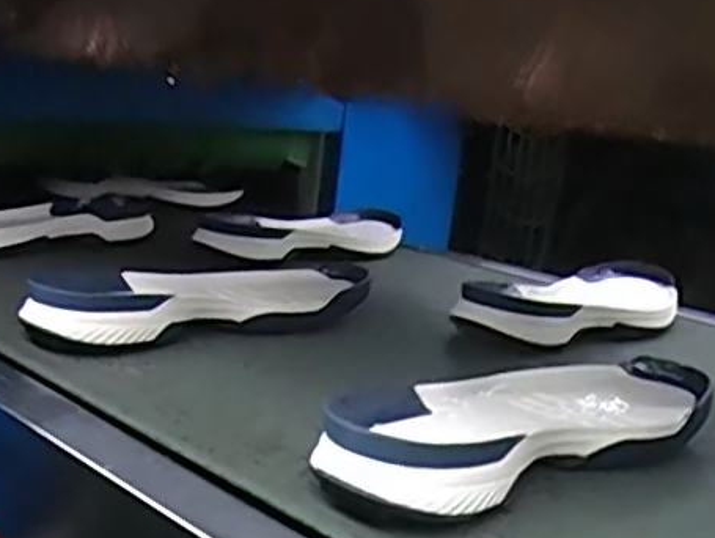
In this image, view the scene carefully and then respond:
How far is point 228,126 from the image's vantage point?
1302 millimetres

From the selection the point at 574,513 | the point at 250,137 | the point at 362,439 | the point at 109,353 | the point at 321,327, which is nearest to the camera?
the point at 362,439

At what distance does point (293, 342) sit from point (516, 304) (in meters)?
0.220

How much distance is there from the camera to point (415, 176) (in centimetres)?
152.3

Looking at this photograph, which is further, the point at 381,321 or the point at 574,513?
the point at 381,321

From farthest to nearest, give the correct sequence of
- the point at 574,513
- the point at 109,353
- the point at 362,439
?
1. the point at 109,353
2. the point at 574,513
3. the point at 362,439

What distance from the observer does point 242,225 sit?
1123 millimetres

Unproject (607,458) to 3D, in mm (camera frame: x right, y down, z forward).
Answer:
(162, 123, 605)

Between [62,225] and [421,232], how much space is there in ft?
2.185

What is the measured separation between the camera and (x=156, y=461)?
1.735 feet

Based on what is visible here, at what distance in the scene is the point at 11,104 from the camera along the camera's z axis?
3.132ft

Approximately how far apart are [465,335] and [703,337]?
284 mm

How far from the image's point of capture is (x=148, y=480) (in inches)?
19.75

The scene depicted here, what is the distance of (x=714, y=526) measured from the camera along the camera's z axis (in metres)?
0.540

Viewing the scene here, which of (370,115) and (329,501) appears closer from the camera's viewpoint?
(329,501)

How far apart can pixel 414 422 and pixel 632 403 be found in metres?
0.203

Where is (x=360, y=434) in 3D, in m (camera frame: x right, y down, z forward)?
(0.002, 0.085, 0.475)

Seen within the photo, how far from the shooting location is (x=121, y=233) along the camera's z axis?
1124 mm

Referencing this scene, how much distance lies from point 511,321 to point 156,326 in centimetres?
33.6

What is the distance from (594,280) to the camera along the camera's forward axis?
1079mm

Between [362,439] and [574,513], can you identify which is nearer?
[362,439]

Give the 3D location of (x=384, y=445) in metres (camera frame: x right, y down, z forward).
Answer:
(0.014, 0.092, 0.479)

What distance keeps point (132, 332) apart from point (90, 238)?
0.407m
